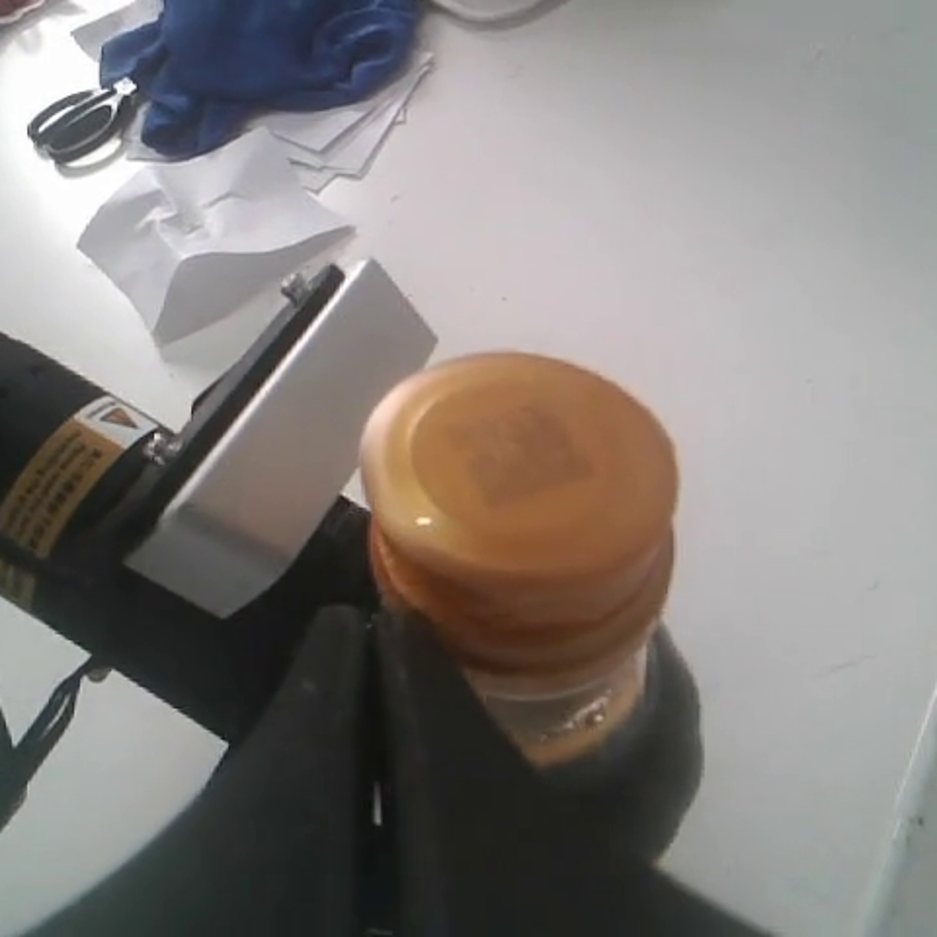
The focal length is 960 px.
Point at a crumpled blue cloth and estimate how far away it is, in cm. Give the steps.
Location: (274, 47)
Edges: (100, 80), (395, 80)
Apparent size = 395 - 100 = 295 px
True size ≈ 20.5 cm
Distance from the camera = focal length · true size / apparent size = 960 · 20.5 / 295 = 66.7 cm
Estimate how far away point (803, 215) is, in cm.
47.9
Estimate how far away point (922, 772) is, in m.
0.315
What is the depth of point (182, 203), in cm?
54.8
